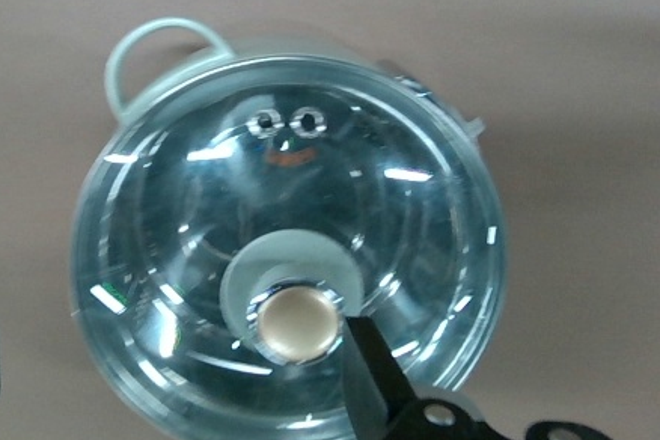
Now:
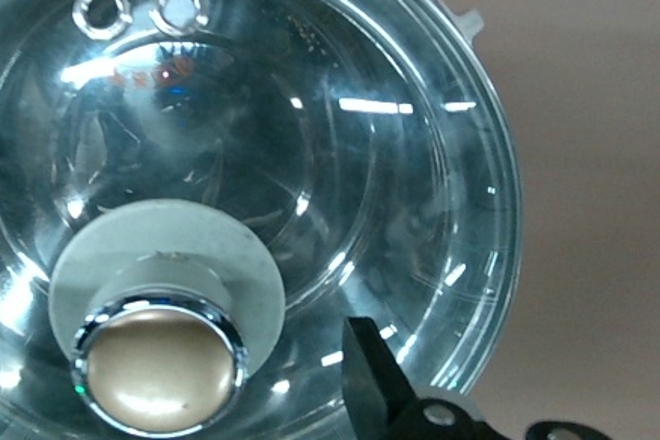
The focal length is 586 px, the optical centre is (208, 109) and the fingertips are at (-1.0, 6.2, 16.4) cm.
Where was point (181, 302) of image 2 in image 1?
[312, 286]
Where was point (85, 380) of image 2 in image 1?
[257, 330]
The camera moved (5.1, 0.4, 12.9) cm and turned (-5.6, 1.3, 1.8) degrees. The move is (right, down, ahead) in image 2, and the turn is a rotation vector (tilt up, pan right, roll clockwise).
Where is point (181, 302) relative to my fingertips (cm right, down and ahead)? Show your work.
In image 1: (312, 286)
Lens distortion: small
Without the rotation = (312, 286) rotated by (5.6, -1.3, -1.8) degrees = (300, 222)
Parallax in x = 300 - 181 = 119 px
Pixels from centre = 300 - 208 = 92 px
Depth = (focal length · move right - pixels from centre · move ahead) / parallax = (586 · 5.1 - 92 · 12.9) / 119 = (2988.6 - 1186.8) / 119 = 1801.8 / 119 = 15.1 cm
Right of the camera = (x - centre x) · depth / focal length = (181 - 208) · 15.1 / 586 = -0.7 cm
Down from the camera = (y - centre y) · depth / focal length = (302 - 109) · 15.1 / 586 = 5.0 cm
Offset = (right, down, depth) - fingertips = (-0.7, 5.0, 15.1) - (-1.0, 6.2, 16.4) = (0.3, -1.2, -1.3) cm
Between the fingers? maybe
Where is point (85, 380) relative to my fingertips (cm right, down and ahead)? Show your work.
In image 1: (257, 330)
Lens distortion: small
Without the rotation = (257, 330) rotated by (5.6, -1.3, -1.8) degrees = (248, 265)
Parallax in x = 248 - 85 = 163 px
Pixels from centre = 248 - 208 = 40 px
Depth = (focal length · move right - pixels from centre · move ahead) / parallax = (586 · 5.1 - 40 · 12.9) / 163 = (2988.6 - 516) / 163 = 2472.6 / 163 = 15.2 cm
Right of the camera = (x - centre x) · depth / focal length = (85 - 208) · 15.2 / 586 = -3.2 cm
Down from the camera = (y - centre y) · depth / focal length = (380 - 109) · 15.2 / 586 = 7.0 cm
Offset = (right, down, depth) - fingertips = (-3.2, 7.0, 15.2) - (-1.0, 6.2, 16.4) = (-2.2, 0.8, -1.2) cm
Between the fingers? maybe
